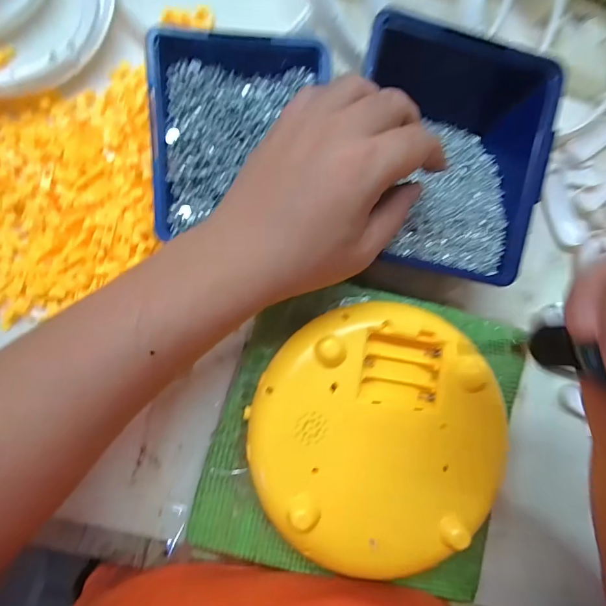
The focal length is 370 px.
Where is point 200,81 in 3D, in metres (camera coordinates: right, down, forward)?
(-0.071, -0.153, 0.253)

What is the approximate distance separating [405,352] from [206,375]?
15.1 centimetres

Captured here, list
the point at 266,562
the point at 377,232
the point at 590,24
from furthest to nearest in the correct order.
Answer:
the point at 590,24, the point at 266,562, the point at 377,232

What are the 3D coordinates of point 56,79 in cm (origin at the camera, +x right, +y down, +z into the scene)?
(-18.3, -16.6, 27.2)

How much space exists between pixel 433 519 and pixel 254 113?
1.000ft

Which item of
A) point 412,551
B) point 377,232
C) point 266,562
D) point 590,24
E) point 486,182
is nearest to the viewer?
point 377,232

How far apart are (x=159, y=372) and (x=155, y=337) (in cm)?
2.0

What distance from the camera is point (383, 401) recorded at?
246 millimetres

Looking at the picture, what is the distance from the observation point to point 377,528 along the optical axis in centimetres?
23.5

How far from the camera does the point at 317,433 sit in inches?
9.28

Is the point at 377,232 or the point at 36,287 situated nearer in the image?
the point at 377,232

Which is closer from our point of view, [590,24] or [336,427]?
[336,427]

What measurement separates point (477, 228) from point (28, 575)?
815 mm

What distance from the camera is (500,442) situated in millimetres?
262

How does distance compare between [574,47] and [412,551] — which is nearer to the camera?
[412,551]

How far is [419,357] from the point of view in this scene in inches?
10.45

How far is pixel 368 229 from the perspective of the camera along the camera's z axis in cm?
20.0

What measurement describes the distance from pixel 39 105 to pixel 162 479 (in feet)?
0.958

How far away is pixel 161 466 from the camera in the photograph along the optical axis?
0.271 metres

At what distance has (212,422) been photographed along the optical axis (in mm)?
280

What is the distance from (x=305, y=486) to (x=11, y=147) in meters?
0.317

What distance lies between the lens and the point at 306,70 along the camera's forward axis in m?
0.260

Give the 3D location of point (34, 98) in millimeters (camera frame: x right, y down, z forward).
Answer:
(-198, -151, 270)
